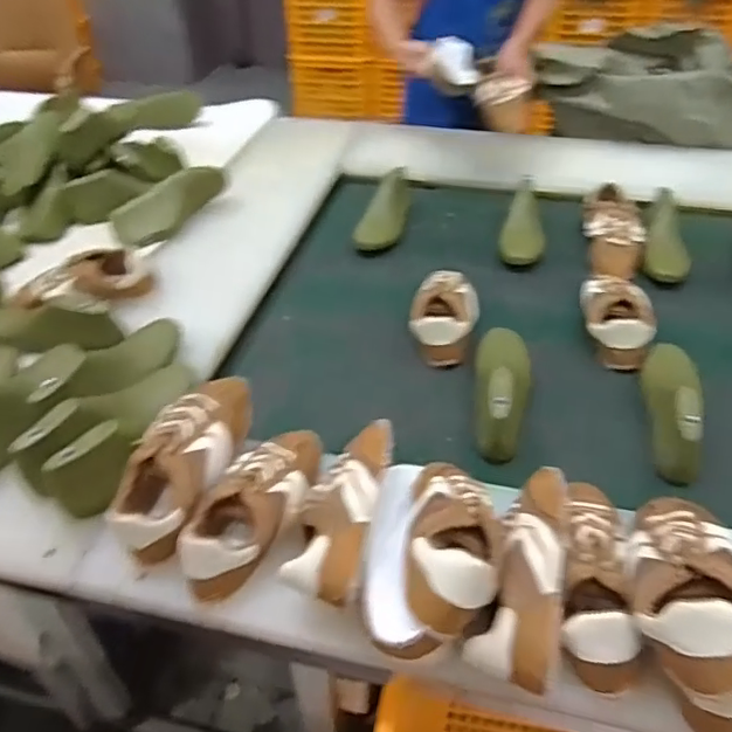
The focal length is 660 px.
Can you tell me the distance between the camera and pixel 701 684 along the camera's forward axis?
558 millimetres

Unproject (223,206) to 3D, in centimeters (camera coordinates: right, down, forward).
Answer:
(-28.1, -31.5, 129.7)

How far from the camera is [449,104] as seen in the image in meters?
1.717

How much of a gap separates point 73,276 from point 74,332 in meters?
0.156

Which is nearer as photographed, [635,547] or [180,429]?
[635,547]

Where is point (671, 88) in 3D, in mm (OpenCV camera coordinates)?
(690, -627, 1482)

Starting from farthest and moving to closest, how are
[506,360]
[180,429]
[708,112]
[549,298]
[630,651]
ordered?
[708,112] > [549,298] > [506,360] > [180,429] > [630,651]

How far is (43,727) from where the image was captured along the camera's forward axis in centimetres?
128.7

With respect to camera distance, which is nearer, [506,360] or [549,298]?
[506,360]

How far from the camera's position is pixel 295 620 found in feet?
2.342

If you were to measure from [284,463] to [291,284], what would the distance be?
51.6 centimetres

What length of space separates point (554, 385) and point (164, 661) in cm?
92.5

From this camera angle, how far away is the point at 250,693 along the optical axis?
4.129ft

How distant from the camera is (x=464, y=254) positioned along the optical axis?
4.253 ft

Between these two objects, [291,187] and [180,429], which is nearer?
[180,429]

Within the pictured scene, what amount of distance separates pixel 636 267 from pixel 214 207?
81.1 cm

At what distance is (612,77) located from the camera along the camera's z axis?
151.9 cm

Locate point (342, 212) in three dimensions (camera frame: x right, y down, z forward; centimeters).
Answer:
(-5.0, -32.1, 137.2)

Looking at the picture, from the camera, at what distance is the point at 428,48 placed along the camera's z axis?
4.478 ft

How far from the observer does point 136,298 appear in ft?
3.629

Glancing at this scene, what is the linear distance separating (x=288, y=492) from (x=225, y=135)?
1314mm

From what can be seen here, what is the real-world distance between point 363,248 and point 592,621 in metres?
0.878

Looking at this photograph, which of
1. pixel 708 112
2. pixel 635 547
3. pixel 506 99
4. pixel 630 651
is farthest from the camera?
pixel 708 112
